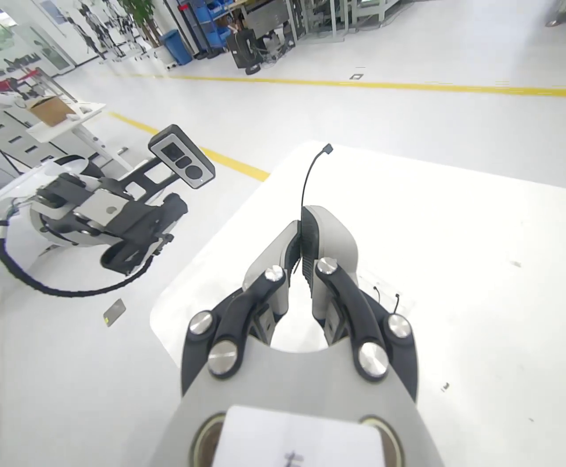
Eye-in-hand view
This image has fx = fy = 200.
In the actual world, the point at (282, 57) is how far from the table at (442, 212)?
Options: 3.86 m | 5.63 m | 8.19 m
3.86 m
In the actual world, the point at (193, 209) is how far from the point at (500, 297)?
Options: 1.79 m | 3.33 m | 0.96 m
1.79 m
In the actual world, the point at (344, 299) is how far from the point at (479, 122)?
Options: 1.95 m | 0.96 m | 3.94 m
1.95 m
In the actual world, the point at (135, 97) is how far from the point at (426, 36)?
Options: 4.75 m | 7.13 m
4.75 m
please estimate depth for the point at (500, 297)
Options: 0.14 m | 0.28 m
0.28 m
How far from the camera would you say the table at (442, 212) is?
Options: 0.37 m | 0.77 m
0.37 m
